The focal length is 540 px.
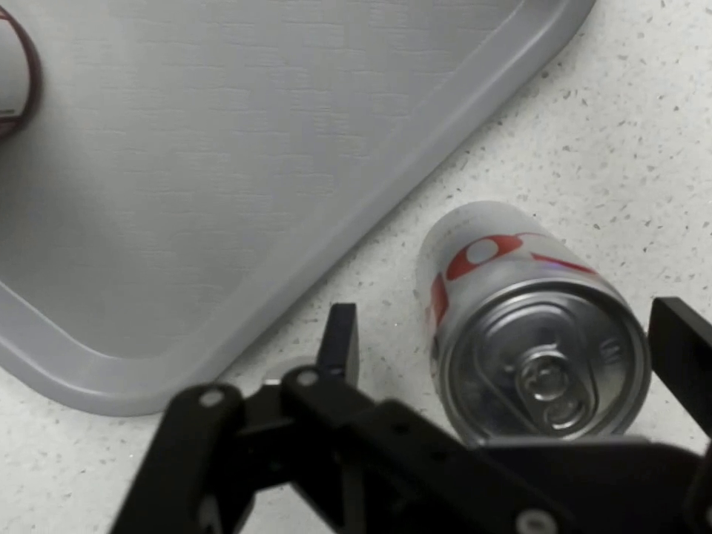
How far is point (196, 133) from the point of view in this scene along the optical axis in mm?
222

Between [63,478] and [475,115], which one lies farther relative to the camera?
[63,478]

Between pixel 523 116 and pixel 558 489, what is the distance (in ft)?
0.550

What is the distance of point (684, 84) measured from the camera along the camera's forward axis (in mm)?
206

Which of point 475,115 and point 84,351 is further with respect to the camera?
point 84,351

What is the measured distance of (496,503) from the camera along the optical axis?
7.1cm

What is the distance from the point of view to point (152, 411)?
0.247m

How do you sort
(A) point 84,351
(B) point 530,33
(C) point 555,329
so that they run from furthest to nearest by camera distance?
1. (A) point 84,351
2. (B) point 530,33
3. (C) point 555,329

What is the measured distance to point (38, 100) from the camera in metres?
0.222

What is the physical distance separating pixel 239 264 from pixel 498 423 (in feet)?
0.455

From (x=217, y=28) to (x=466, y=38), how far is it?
0.095 meters

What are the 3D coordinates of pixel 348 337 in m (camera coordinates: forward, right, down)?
(0.137, -0.002, 0.018)

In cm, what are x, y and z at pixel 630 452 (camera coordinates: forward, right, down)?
(8.8, 4.6, 3.1)

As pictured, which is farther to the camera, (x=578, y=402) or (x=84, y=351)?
(x=84, y=351)

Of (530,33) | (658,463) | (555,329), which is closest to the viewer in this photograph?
(658,463)

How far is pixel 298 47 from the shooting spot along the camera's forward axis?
0.688 feet

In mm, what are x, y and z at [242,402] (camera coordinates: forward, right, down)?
(111, -23, 27)

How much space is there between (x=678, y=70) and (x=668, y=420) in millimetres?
162

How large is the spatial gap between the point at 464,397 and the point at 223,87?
0.152m

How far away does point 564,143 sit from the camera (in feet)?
0.709

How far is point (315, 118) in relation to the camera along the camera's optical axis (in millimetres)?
217

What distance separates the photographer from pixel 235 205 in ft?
0.756
